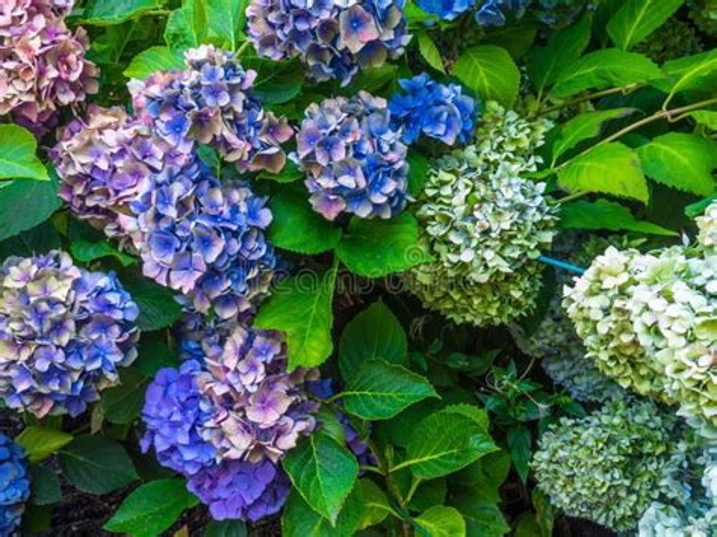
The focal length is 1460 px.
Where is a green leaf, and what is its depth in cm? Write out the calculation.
Location: (605, 218)
Edge pixels: (560, 211), (676, 233)
Size in the image = √((676 − 560)² + (233 − 211)²) = 118 px
Real size ≈ 12.5 cm
Distance from the camera = focal length × real size / size in the image = 1460 × 12.5 / 118 = 154.7 cm
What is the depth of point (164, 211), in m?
1.377
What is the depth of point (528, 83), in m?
1.730
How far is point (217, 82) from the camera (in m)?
1.386
